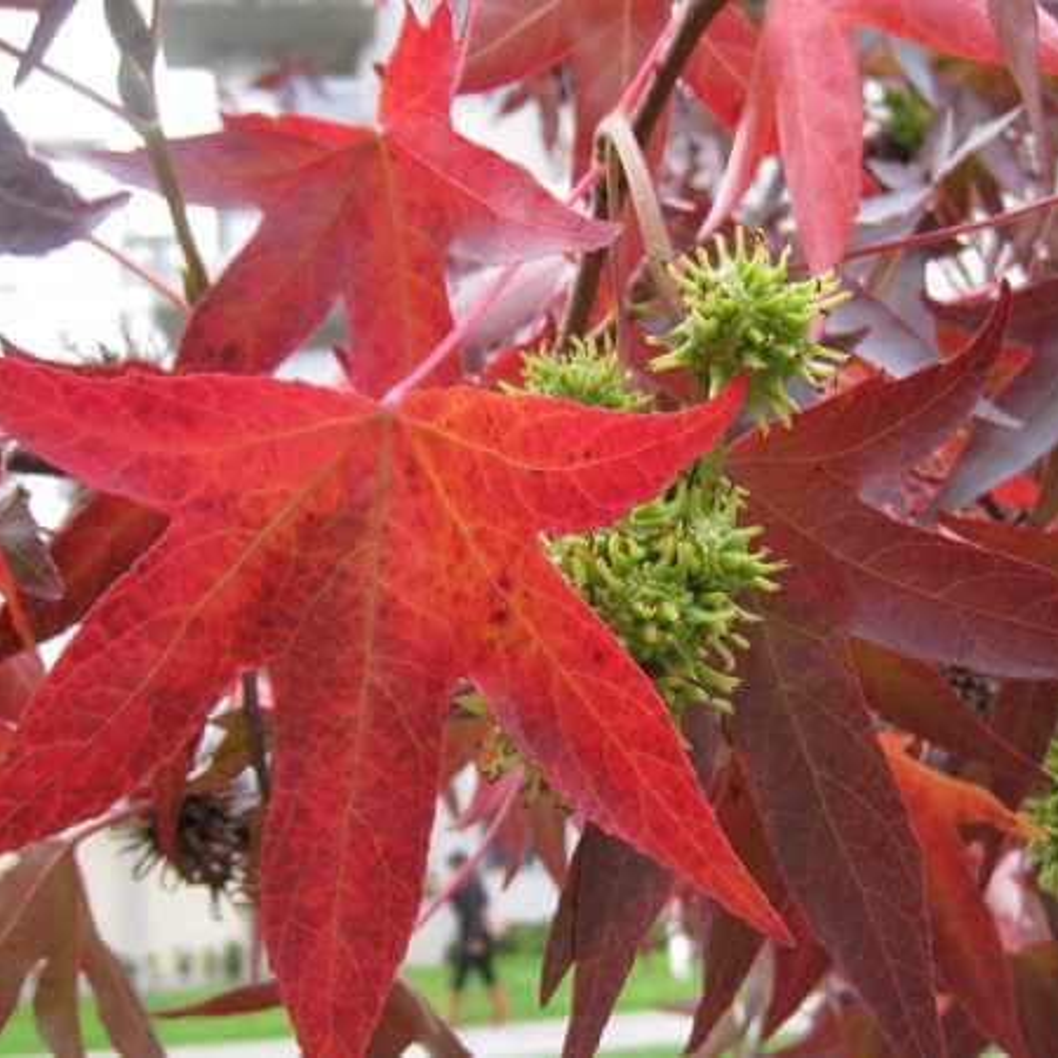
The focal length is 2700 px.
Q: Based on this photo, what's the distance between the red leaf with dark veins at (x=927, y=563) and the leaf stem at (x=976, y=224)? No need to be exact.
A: 8 centimetres
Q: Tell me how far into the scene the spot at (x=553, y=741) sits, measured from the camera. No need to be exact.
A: 37 centimetres
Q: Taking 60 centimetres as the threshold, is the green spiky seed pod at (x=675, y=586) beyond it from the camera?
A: no
